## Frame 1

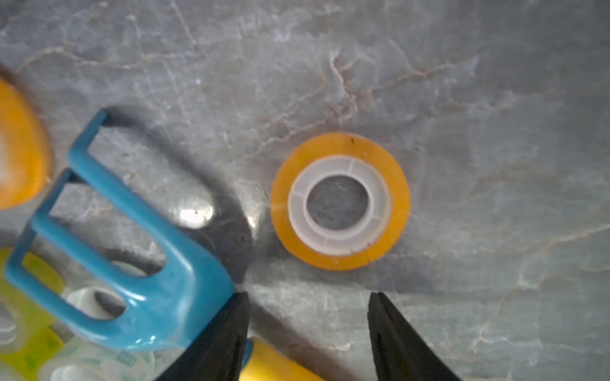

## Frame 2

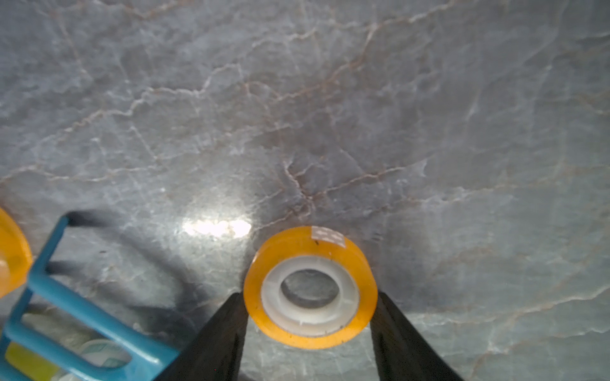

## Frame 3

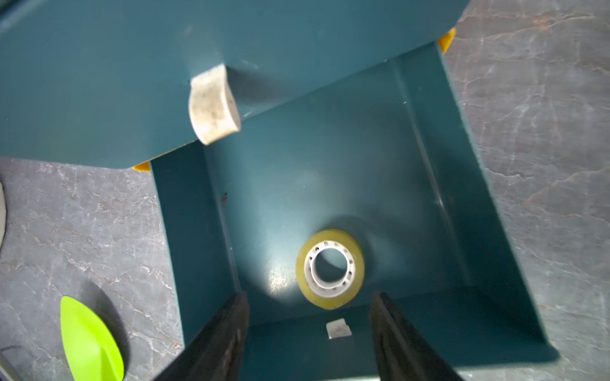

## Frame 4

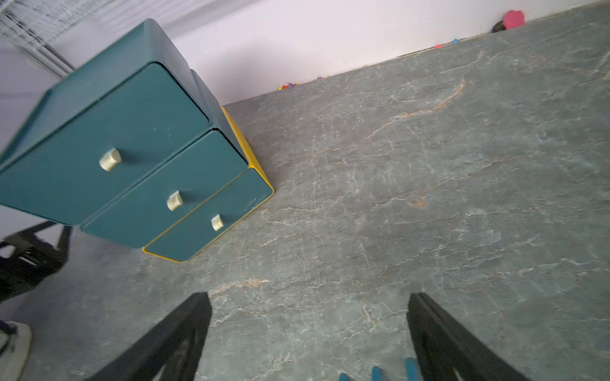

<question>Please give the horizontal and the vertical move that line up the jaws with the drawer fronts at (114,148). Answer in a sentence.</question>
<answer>To point right at the drawer fronts at (114,148), I need to shift 7.2 inches to the left and 1.1 inches up.</answer>
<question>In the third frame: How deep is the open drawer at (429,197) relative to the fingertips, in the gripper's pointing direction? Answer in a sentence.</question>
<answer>Moving straight along its axis, the tool tip reaches the level of the open drawer at (429,197) after 2.9 inches.</answer>
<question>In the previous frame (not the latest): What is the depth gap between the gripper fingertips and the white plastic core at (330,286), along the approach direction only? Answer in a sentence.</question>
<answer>Moving straight along its axis, the tool tip reaches the level of the white plastic core at (330,286) after 2.0 inches.</answer>
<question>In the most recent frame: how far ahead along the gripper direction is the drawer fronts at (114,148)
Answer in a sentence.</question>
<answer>The axial distance from the jaws to the drawer fronts at (114,148) is 5.2 inches.</answer>
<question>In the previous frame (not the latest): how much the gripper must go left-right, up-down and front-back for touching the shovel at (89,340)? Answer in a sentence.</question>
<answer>Getting the fingertips onto the shovel at (89,340) requires moving 9.0 inches to the left, 5.8 inches down and 2.7 inches forward.</answer>
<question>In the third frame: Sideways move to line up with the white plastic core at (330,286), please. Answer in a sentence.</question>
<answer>The horizontal offset in the image from the tool tip to the white plastic core at (330,286) is 0.7 inches to the right.</answer>
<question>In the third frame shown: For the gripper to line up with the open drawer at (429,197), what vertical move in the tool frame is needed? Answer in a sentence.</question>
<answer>In the gripper's frame, the open drawer at (429,197) sits relative to its pointing line, up or down, at 0.5 inches up.</answer>
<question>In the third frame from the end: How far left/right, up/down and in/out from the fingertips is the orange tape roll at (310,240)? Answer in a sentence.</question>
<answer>My fingers reach the orange tape roll at (310,240) once I move 0.0 inches to the right, 1.4 inches up and 0.0 inches forward.</answer>
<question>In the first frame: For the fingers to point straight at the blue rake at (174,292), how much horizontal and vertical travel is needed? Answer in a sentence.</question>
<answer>To aim the arm at the blue rake at (174,292), jog it 2.0 inches to the left and 0.7 inches up.</answer>
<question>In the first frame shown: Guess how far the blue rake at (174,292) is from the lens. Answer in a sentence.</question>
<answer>Seen from the camera, the blue rake at (174,292) lies at a depth of 3.2 inches.</answer>
